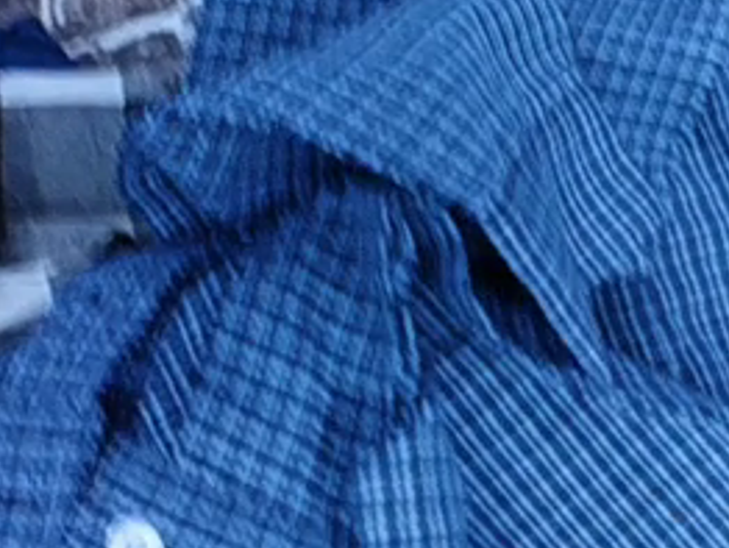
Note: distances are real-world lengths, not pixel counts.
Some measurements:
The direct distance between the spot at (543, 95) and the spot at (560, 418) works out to 10 cm.
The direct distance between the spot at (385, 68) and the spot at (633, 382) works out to 10 cm.
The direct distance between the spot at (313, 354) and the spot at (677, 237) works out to 13 cm.
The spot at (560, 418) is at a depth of 24 cm.
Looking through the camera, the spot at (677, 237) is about 30 cm away.
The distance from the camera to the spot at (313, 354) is 23 cm.
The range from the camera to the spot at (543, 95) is 27 cm.
